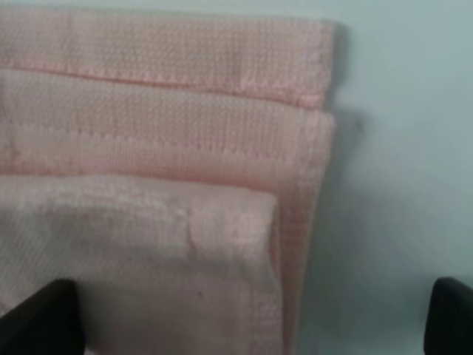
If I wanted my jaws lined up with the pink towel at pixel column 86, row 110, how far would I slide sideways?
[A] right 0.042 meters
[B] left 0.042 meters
B
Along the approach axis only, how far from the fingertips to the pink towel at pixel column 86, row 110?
0.020 meters
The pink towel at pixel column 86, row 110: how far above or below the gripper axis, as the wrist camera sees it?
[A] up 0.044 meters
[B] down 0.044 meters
A
